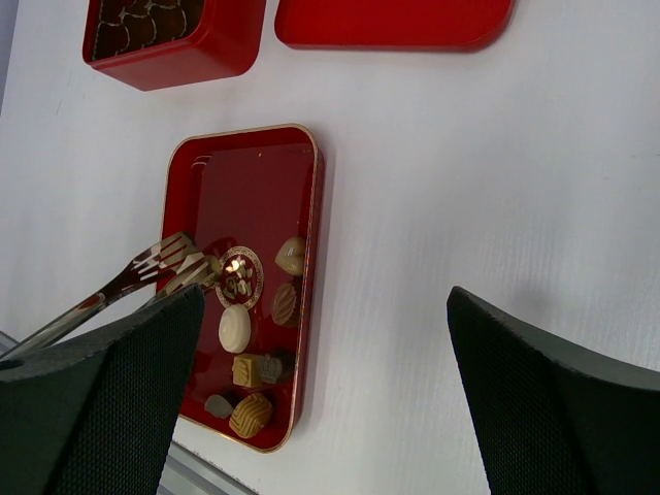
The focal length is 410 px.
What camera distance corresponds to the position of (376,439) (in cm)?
26.2

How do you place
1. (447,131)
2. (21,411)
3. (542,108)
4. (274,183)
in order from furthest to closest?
(274,183) → (447,131) → (542,108) → (21,411)

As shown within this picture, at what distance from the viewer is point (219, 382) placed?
0.336 metres

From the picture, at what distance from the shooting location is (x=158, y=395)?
0.365 ft

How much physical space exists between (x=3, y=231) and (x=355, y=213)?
0.602 metres

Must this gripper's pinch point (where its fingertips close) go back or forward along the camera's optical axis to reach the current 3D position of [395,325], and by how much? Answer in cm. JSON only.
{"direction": "forward", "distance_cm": 11.2}

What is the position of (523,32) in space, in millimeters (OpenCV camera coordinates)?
(112, -126, 235)

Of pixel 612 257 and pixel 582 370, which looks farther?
pixel 612 257

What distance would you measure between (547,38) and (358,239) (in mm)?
163

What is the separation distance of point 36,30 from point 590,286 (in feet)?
2.551

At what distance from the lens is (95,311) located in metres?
0.300

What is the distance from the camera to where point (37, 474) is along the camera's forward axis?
6.9 centimetres

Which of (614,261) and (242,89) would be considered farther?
(242,89)

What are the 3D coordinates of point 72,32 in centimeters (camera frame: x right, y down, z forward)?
(-34.7, -28.7, 53.5)

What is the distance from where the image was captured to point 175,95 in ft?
1.324

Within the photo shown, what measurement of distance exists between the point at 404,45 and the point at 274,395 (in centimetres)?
26.4

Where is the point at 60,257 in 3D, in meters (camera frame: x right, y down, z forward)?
(-0.341, 0.013, 0.503)

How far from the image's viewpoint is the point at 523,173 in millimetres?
228

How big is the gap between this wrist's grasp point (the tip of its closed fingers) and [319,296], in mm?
145

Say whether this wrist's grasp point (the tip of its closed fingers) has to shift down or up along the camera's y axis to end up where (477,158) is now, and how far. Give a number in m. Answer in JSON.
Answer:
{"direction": "up", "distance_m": 0.071}

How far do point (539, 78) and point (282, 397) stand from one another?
10.55 inches

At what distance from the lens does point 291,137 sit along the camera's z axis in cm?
30.7

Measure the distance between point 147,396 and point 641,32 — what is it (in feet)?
0.896

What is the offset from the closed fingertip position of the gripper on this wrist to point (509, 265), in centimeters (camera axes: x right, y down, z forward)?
(10.4, -0.8, 7.9)

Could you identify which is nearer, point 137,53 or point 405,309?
point 405,309

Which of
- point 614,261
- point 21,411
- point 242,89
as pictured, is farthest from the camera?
point 242,89

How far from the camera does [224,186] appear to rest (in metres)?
0.352
